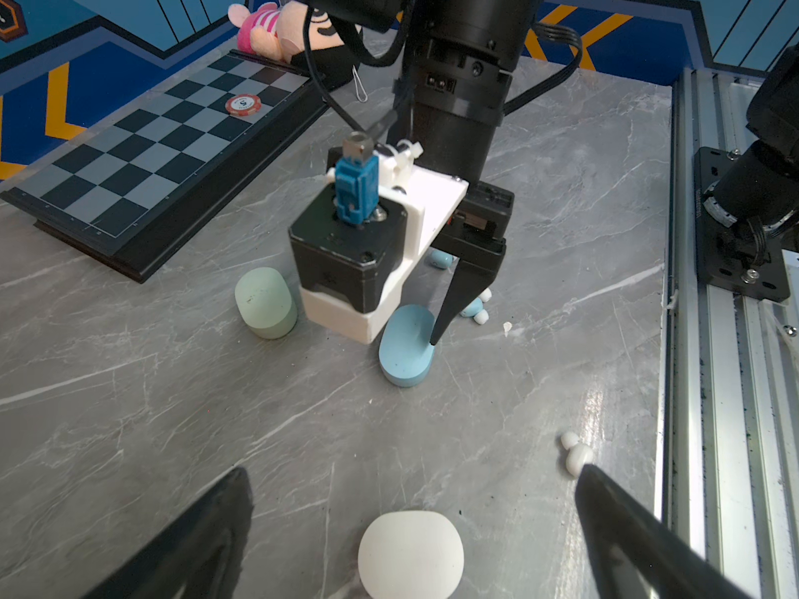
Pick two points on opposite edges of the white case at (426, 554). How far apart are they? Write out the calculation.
Physical size ≈ 5.9 cm
Edges: (358, 554), (464, 554)
Size in the image = 464 − 358 = 106 px
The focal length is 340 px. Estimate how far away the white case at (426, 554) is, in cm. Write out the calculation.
Depth = focal length × physical size ÷ size in the image = 340 × 5.9 ÷ 106 = 18.9 cm
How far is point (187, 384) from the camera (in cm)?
26.1
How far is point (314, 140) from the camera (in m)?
0.427
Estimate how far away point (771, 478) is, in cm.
23.1
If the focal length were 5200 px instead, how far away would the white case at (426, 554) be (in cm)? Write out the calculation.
Depth = focal length × physical size ÷ size in the image = 5200 × 5.9 ÷ 106 = 289.4 cm
